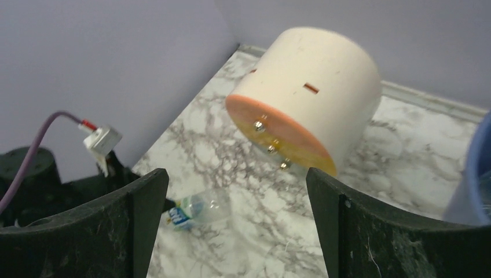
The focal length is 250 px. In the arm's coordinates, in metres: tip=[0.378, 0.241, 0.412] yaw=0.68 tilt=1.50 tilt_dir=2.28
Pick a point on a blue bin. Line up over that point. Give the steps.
Blue bin: pixel (469, 211)
Where the gripper would land: (327, 267)
Error right in the image ≈ 0.150 m
Error up in the image ≈ -0.003 m
Image right, in the arm's axes = (cos(yaw), sin(yaw)) = (cos(0.68), sin(0.68)) = (0.778, 0.629)
Image up, in the arm's axes = (-sin(yaw), cos(yaw)) = (-0.629, 0.778)
Move = error right * image right + error up * image up = 0.150 * (0.778, 0.629) + (-0.003) * (-0.629, 0.778) = (0.119, 0.092) m
New position = tip + move = (0.378, 0.241) + (0.119, 0.092) = (0.497, 0.333) m
Length of the move = sqrt(0.119^2 + 0.092^2) = 0.150 m
Already lined up (within 0.02 m)? 0.150 >= 0.02, so no
